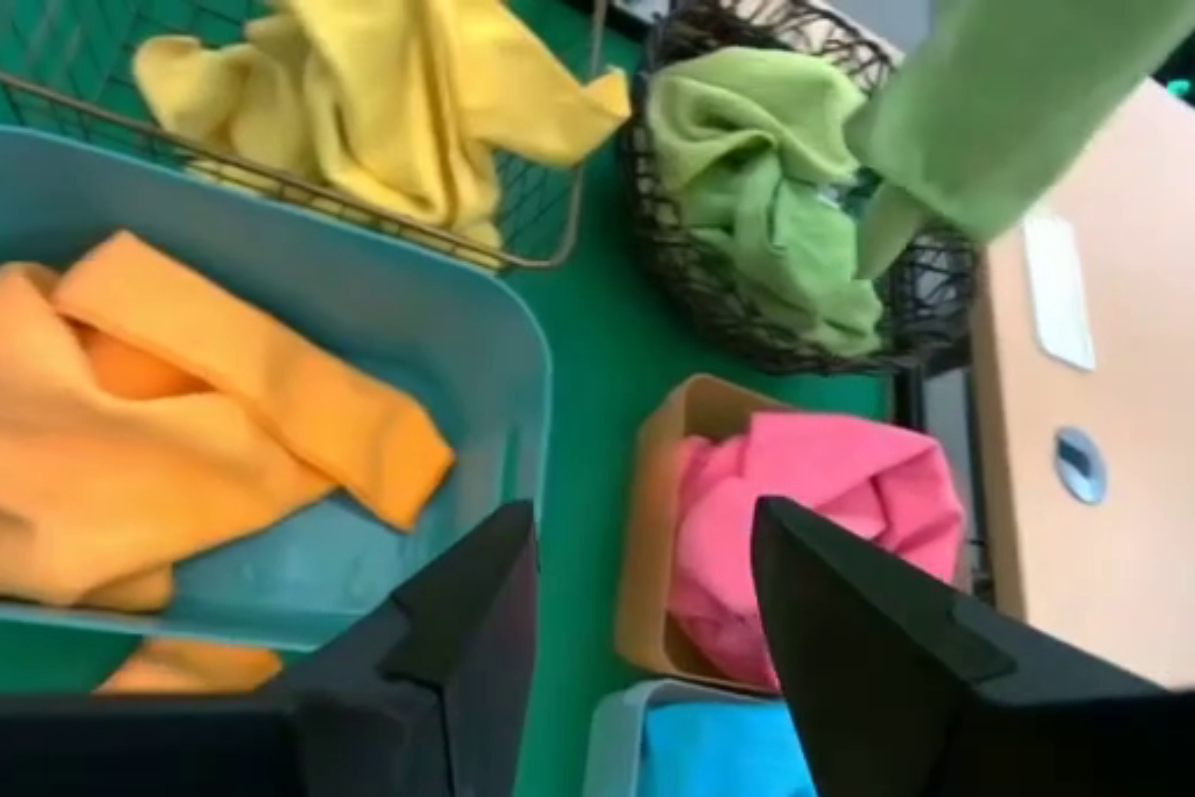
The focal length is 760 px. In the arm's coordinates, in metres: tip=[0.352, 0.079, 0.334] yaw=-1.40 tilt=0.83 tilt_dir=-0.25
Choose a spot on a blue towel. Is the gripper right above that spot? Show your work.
Blue towel: pixel (723, 781)
Spot straight below the gripper: (324, 672)
Gap right in the image ≈ 0.194 m
Gap up in the image ≈ -0.053 m
Image right, in the arm's axes = (cos(yaw), sin(yaw)) = (cos(-1.40), sin(-1.40)) = (0.170, -0.985)
Image up, in the arm's axes = (-sin(yaw), cos(yaw)) = (0.985, 0.170)
Move = gap right · image right + gap up · image up = 0.194 · (0.170, -0.985) + (-0.053) · (0.985, 0.170) = (-0.019, -0.200) m
Goal = tip + move = (0.352, 0.079) + (-0.019, -0.200) = (0.333, -0.121) m
Length of the move = √((-0.019)² + (-0.200)²) = 0.201 m
Lined up (within 0.02 m)? 0.201 ≥ 0.02, so no
